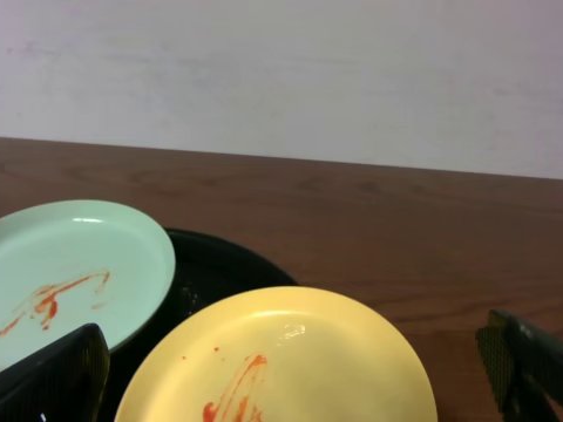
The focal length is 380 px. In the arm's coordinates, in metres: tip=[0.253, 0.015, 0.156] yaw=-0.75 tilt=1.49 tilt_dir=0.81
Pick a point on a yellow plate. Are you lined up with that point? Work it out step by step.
Yellow plate: pixel (297, 352)
Spot straight below the gripper: below the image
Error right in the image ~ 0.018 m
Error up in the image ~ 0.121 m
Image right, in the arm's axes = (cos(yaw), sin(yaw)) = (cos(-0.75), sin(-0.75)) = (0.732, -0.682)
Image up, in the arm's axes = (-sin(yaw), cos(yaw)) = (0.682, 0.732)
Move = error right * image right + error up * image up = 0.018 * (0.732, -0.682) + 0.121 * (0.682, 0.732) = (0.096, 0.076) m
Goal = tip + move = (0.253, 0.015) + (0.096, 0.076) = (0.349, 0.091) m
Distance to move = sqrt(0.096**2 + 0.076**2) = 0.122 m
Lined up (within 0.02 m)? 0.122 >= 0.02, so no
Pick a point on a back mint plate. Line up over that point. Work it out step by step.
Back mint plate: pixel (46, 281)
Spot straight below the gripper: below the image
Error right in the image ~ -0.191 m
Error up in the image ~ 0.180 m
Image right, in the arm's axes = (cos(yaw), sin(yaw)) = (cos(-0.75), sin(-0.75)) = (0.732, -0.682)
Image up, in the arm's axes = (-sin(yaw), cos(yaw)) = (0.682, 0.732)
Move = error right * image right + error up * image up = -0.191 * (0.732, -0.682) + 0.180 * (0.682, 0.732) = (-0.017, 0.262) m
Goal = tip + move = (0.253, 0.015) + (-0.017, 0.262) = (0.236, 0.277) m
Distance to move = sqrt((-0.017)**2 + 0.262**2) = 0.263 m
Lined up before moving (within 0.02 m)? 0.263 >= 0.02, so no
